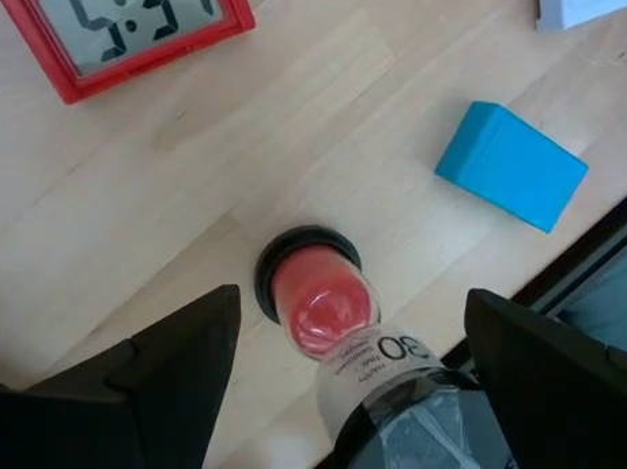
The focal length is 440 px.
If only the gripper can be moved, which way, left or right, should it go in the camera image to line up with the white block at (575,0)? right
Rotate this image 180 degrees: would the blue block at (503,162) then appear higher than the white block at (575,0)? yes
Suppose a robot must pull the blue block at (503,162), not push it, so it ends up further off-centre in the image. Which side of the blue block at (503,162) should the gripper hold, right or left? right
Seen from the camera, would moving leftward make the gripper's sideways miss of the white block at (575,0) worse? yes
